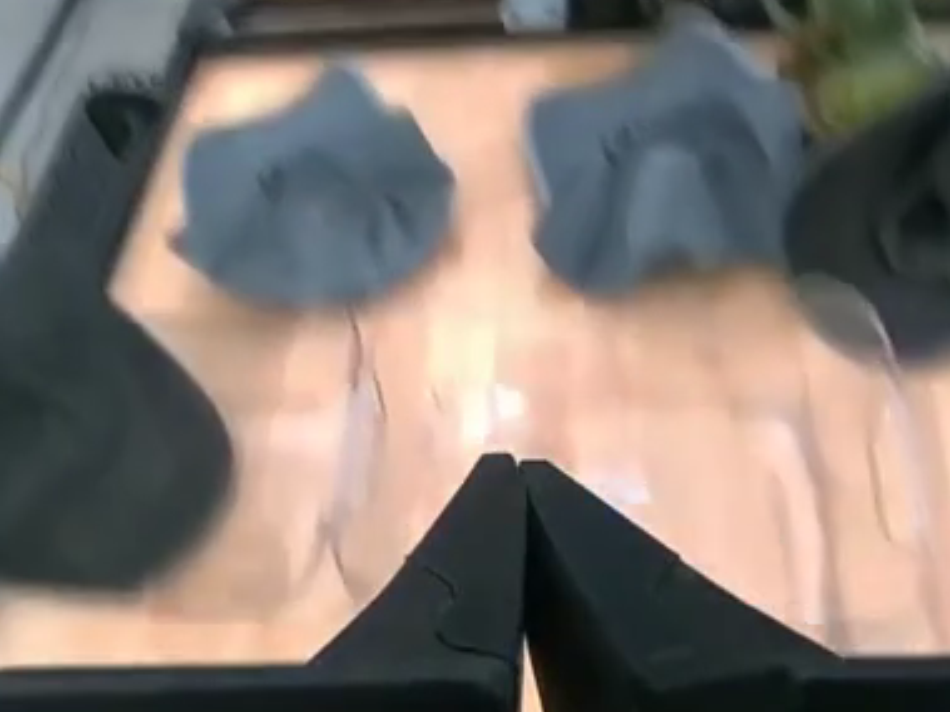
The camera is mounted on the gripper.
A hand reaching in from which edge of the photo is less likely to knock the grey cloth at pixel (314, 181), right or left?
Right.
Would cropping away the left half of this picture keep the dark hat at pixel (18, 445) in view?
No.
